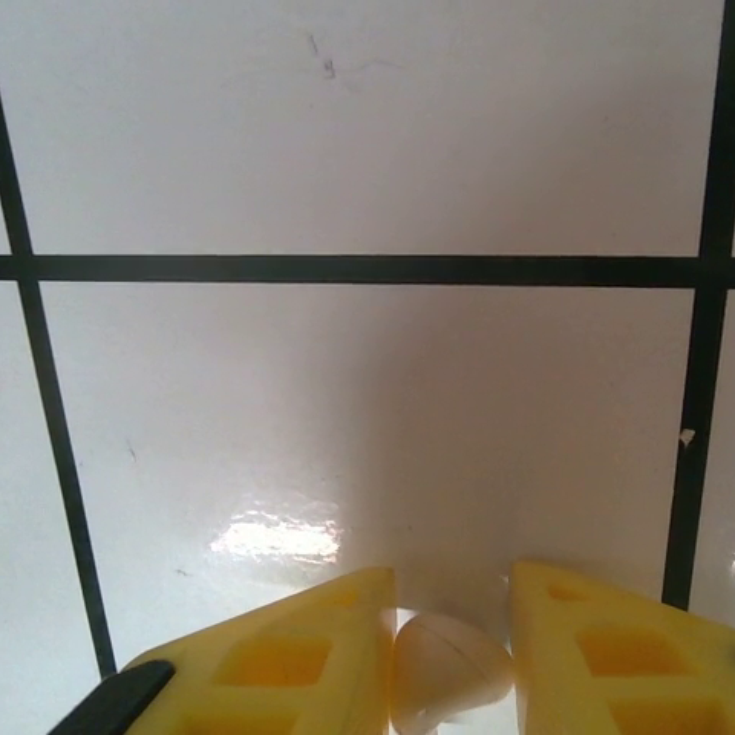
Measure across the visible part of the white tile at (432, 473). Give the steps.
True size ≈ 9.5 cm
Edge pixels: (80, 473), (671, 473)
Apparent size = 671 - 80 = 591 px
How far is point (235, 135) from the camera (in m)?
0.081
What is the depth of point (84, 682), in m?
0.116
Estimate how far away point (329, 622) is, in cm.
7.2
